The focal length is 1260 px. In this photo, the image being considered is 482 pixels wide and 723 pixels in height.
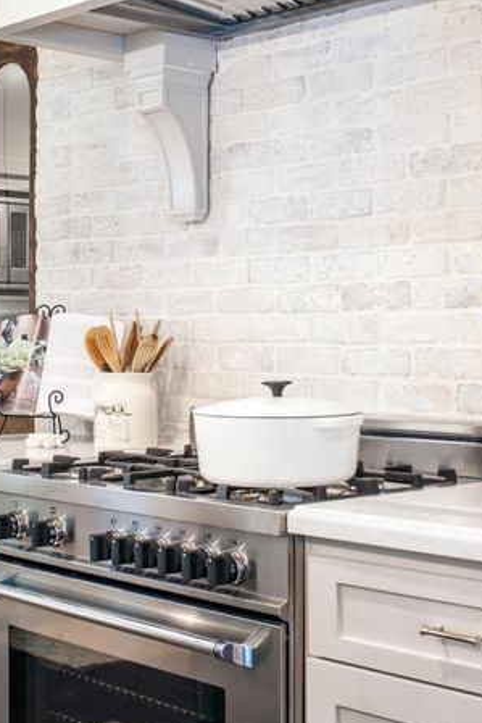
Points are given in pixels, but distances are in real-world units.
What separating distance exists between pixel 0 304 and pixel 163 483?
6.64ft

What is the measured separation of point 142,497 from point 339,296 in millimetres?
806

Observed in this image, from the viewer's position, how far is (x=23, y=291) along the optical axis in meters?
4.23

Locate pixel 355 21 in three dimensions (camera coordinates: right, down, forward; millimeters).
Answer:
(262, -777, 2855)

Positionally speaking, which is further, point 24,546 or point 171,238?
point 171,238

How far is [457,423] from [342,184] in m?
0.68

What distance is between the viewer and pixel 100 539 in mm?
2438

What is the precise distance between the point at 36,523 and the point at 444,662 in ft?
3.45

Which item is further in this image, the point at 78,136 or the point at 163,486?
the point at 78,136

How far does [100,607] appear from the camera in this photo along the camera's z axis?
2.47m

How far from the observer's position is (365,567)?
6.44ft

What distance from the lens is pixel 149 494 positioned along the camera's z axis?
7.72 feet

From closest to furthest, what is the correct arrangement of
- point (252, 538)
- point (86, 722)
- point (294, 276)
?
1. point (252, 538)
2. point (86, 722)
3. point (294, 276)

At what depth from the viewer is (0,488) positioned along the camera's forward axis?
277cm

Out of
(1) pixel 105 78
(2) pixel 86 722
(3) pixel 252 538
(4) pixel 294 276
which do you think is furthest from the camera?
(1) pixel 105 78

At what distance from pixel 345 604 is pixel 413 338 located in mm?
891

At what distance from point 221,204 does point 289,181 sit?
0.87 ft

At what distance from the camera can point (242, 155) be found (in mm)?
3177

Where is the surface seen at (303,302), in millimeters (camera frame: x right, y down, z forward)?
(151, -141, 3019)

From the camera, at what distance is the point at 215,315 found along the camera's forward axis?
129 inches

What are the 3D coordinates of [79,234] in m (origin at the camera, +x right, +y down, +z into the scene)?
(-0.48, -0.38, 3.74)

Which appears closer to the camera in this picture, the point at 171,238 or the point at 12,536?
the point at 12,536

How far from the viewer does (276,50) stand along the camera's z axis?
3.06 metres
